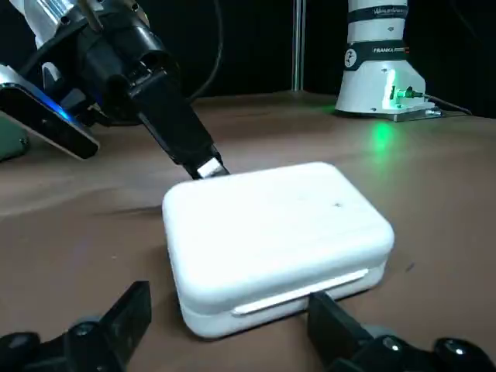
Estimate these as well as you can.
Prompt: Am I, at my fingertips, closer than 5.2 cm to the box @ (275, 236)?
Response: yes

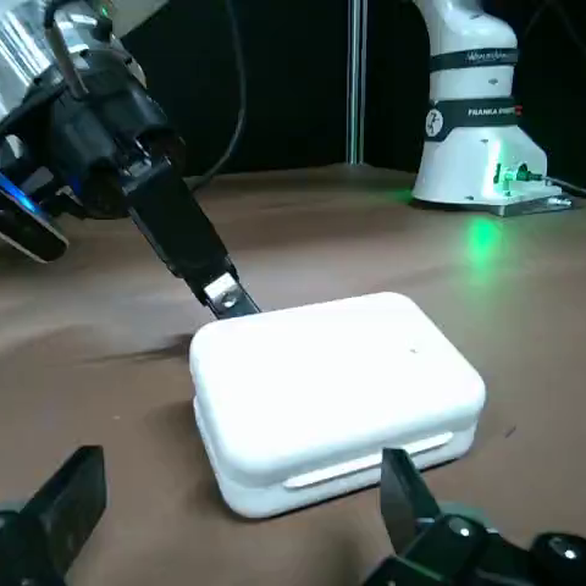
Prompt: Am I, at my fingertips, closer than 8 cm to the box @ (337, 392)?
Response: yes

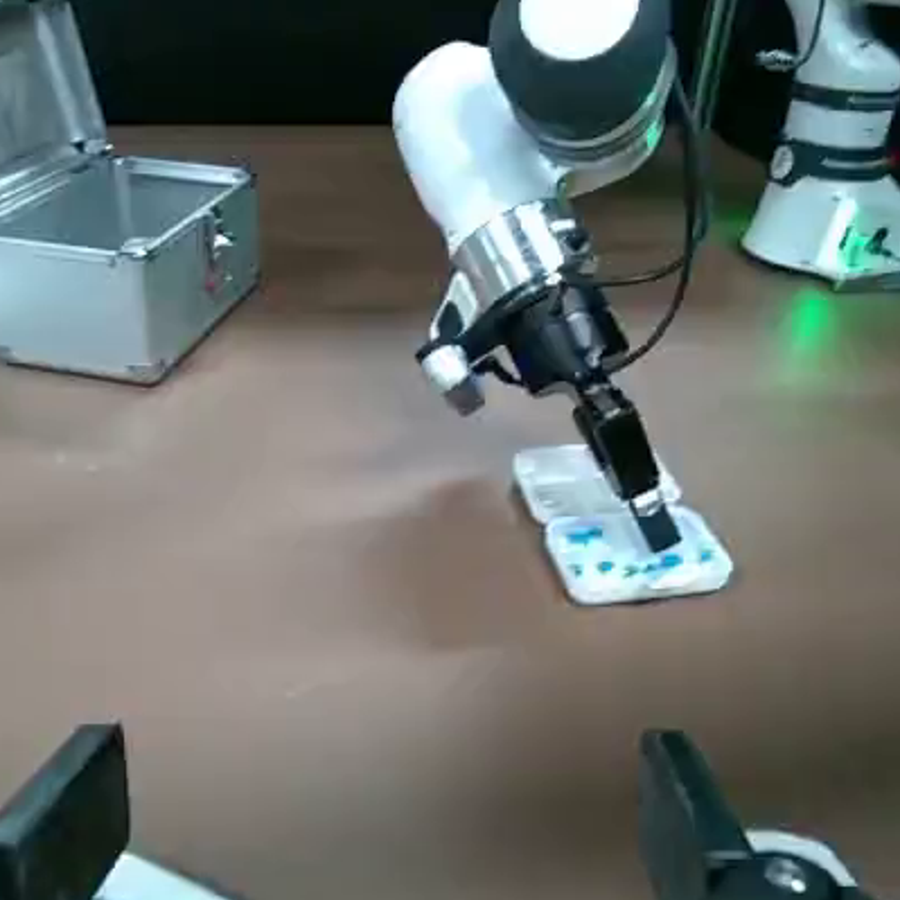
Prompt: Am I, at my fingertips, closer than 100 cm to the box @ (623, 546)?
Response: yes

